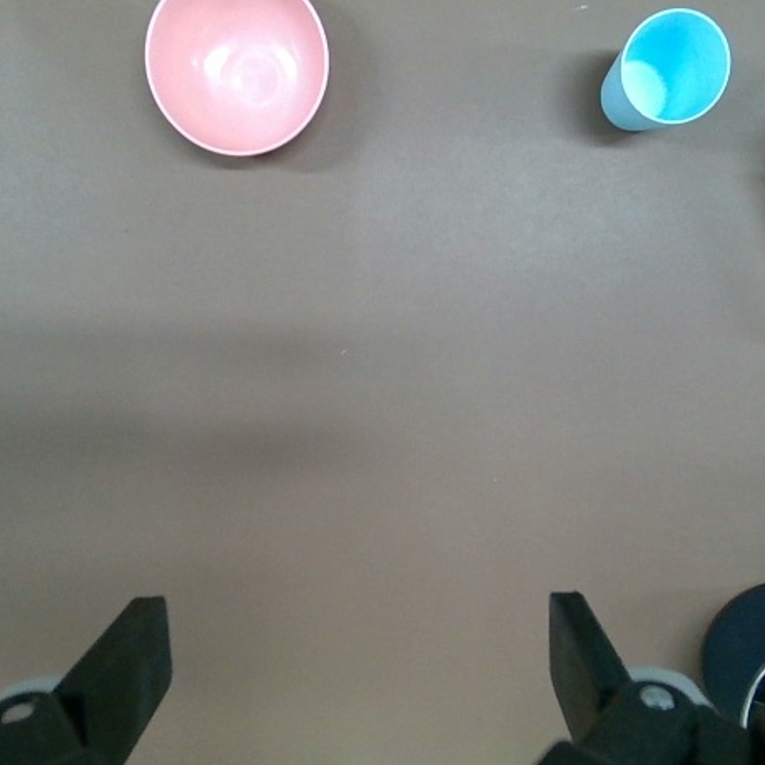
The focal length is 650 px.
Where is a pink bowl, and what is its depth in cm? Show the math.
Location: (236, 57)
Endpoints: (144, 60), (329, 60)
Size in the image = 329 − 144 = 185 px
True size ≈ 13.7 cm
Distance = focal length × true size ÷ size in the image = 650 × 13.7 ÷ 185 = 48.1 cm
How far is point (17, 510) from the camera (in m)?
0.589
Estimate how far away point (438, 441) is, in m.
0.579
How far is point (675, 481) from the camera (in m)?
0.586
